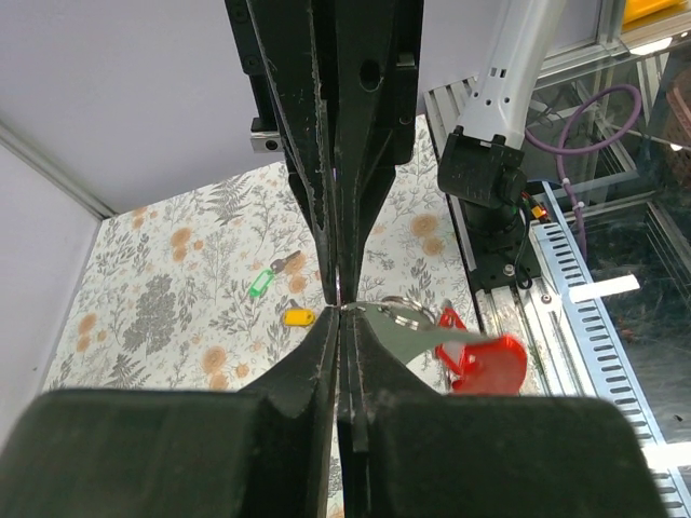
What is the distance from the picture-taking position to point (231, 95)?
73.7 centimetres

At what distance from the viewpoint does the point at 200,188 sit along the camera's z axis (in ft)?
2.741

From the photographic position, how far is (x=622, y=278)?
46.4cm

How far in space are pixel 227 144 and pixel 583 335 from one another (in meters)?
0.690

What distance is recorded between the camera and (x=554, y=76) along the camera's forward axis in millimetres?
675

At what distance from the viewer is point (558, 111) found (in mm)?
636

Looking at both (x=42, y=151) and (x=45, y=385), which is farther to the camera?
(x=42, y=151)

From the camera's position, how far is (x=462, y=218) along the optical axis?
579mm

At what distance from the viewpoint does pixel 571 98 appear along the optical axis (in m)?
0.650

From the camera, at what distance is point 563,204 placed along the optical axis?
54.2cm

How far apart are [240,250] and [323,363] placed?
2.075ft

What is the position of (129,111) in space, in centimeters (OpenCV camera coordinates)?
(-39.4, -27.5, 74.8)

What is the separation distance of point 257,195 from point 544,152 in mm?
475

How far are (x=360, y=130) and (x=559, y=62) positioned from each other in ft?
2.293

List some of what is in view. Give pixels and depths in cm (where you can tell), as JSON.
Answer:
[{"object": "yellow key", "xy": [297, 318], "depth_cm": 58.1}, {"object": "dark key", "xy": [286, 259], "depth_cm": 65.4}, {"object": "ring", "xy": [406, 302]}, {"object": "green key", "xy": [259, 285], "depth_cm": 64.4}]

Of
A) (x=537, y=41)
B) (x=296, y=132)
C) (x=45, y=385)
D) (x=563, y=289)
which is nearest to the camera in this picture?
(x=296, y=132)

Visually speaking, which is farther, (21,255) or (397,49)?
(21,255)

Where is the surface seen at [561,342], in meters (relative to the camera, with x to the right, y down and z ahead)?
(0.232, 0.085, 0.452)
